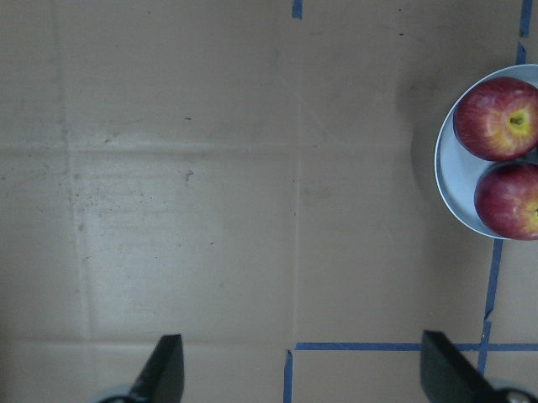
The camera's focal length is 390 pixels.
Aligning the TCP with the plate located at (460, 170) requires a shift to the right.
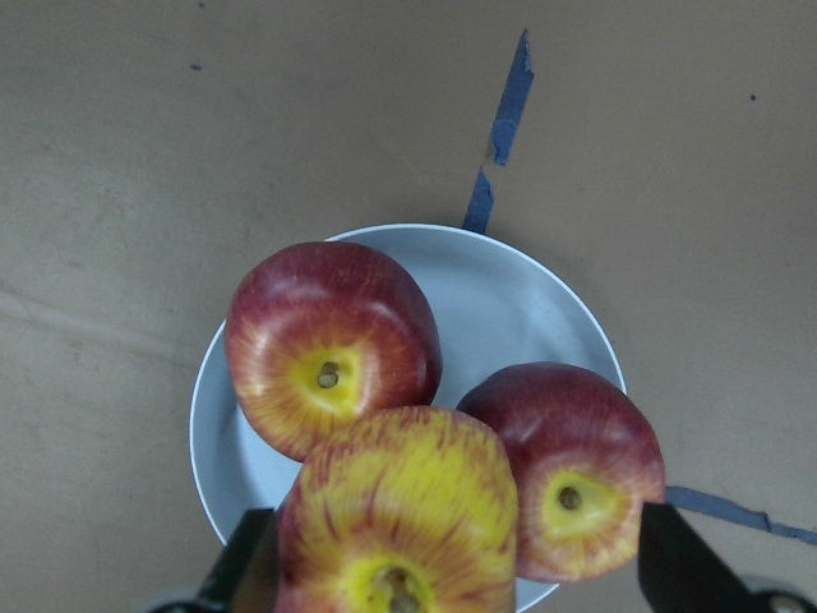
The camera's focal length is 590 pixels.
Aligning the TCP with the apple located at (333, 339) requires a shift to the left.
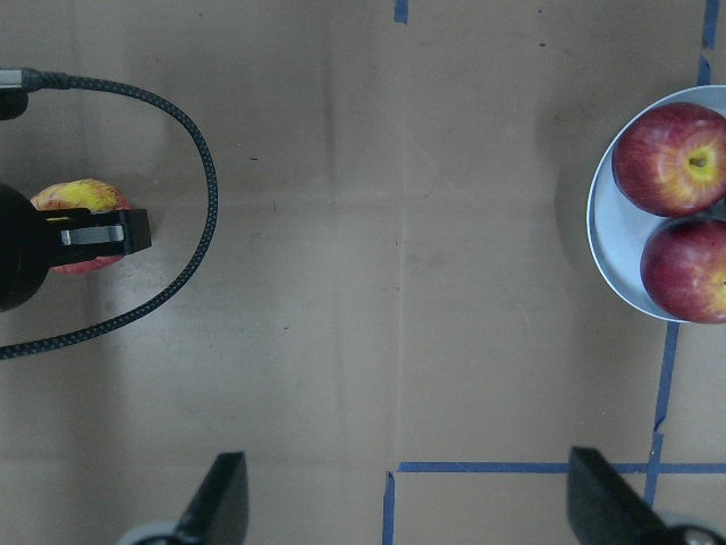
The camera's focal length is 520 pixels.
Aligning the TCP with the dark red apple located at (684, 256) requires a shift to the right.
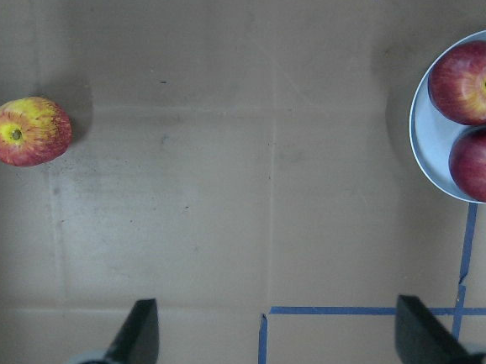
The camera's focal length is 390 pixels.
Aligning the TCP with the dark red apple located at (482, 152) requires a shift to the right.
